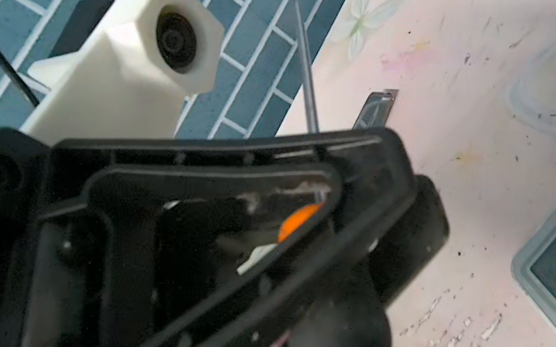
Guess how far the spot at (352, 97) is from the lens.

Approximately 47.4 centimetres.

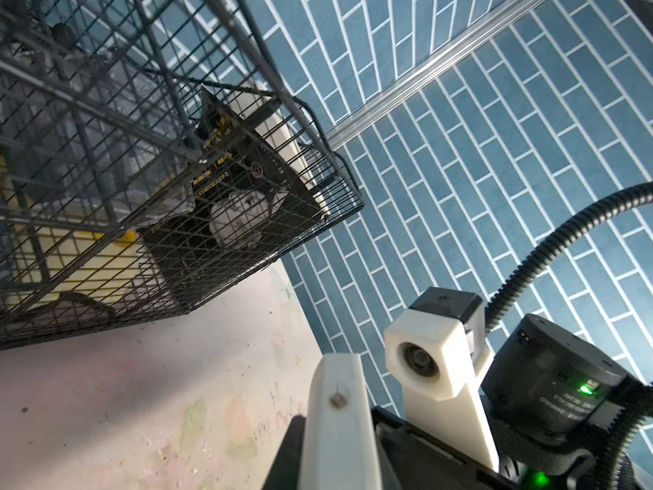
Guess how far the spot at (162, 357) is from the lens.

Approximately 28.1 centimetres.

